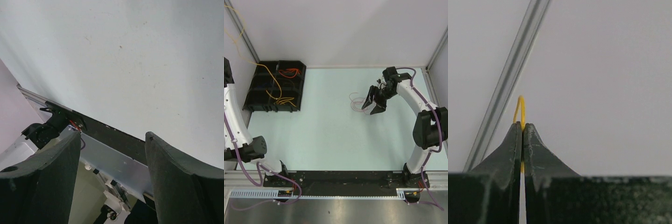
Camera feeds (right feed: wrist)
Q1. What's the as-the-crow-flies distance from the surface at (663,148) to the slanting metal post near (530,40) in mm? Tell me briefly.
A1. Straight line: 341 millimeters.

Q2. Need depth of the slanting metal post near (530,40) from the camera. Answer in mm. Tell me briefly.
A2. Roughly 501 millimeters.

Q3. Estimate the camera's range to the surface at (456,98). Answer in mm. Tell me briefly.
A3. Looks like 506 millimeters.

Q4. How far is the surface at (490,74) from me, looking through this camera in mm? Tell me briefly.
A4. It's 518 millimeters away.

Q5. i need the depth for the surface at (542,69)
Answer in mm. Tell me briefly.
A5. About 535 millimeters.

Q6. How far from the camera would you say the surface at (509,41) is in mm? Tell me briefly.
A6. Its depth is about 496 millimeters.

Q7. Distance of the surface at (663,148) from the lens in mm? Tell me briefly.
A7. Looks like 541 millimeters.

Q8. Let me check the distance from the surface at (589,117) to the surface at (509,41). Answer in mm. Tell me briefly.
A8. I'd say 227 millimeters.

